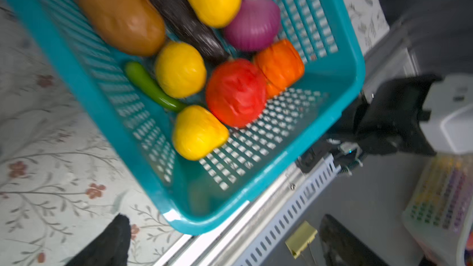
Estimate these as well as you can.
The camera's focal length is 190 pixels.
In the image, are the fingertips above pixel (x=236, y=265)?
Yes.

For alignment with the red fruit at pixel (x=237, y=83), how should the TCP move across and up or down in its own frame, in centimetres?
It's 1.7 cm to the right and 2.8 cm up.

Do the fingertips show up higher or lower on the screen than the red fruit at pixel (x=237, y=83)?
The fingertips are lower in the picture.

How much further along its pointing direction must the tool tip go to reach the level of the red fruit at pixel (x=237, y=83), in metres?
About 0.130 m.

